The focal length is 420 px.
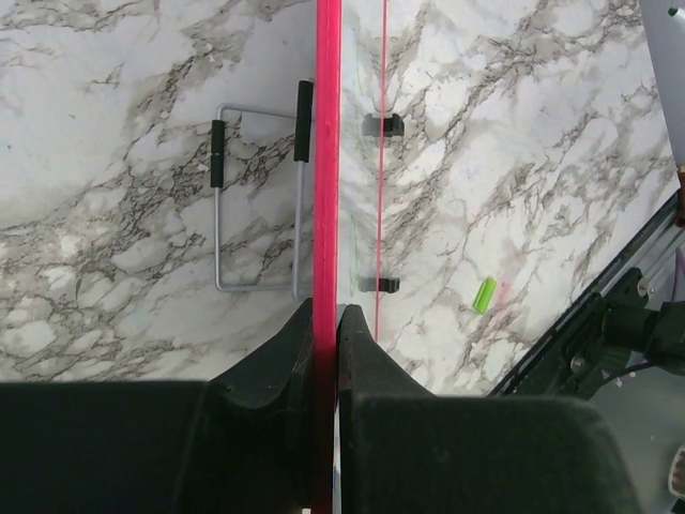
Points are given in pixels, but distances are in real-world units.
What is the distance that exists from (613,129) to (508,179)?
0.729 ft

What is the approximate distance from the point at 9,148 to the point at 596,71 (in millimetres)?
655

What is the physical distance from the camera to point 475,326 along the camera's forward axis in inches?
19.66

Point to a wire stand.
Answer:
(258, 199)

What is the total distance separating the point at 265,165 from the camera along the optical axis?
0.361 metres

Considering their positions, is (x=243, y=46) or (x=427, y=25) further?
(x=427, y=25)

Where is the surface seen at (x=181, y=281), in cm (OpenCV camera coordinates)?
(-13.3, 1.5, 34.0)

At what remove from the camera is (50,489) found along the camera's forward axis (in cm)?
2.9

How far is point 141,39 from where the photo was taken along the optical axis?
0.308 m

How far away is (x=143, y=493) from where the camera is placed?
0.029 m

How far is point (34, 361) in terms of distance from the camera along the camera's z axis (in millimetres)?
299

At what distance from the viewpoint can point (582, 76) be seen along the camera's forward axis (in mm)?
544

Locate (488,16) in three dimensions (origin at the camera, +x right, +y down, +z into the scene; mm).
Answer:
(159, -273, 461)

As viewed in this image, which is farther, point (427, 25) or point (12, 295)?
point (427, 25)

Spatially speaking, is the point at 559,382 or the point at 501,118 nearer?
the point at 501,118

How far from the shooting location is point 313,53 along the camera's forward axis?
36.9 cm

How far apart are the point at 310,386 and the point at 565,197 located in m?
0.564

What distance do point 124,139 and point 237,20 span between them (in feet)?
0.434
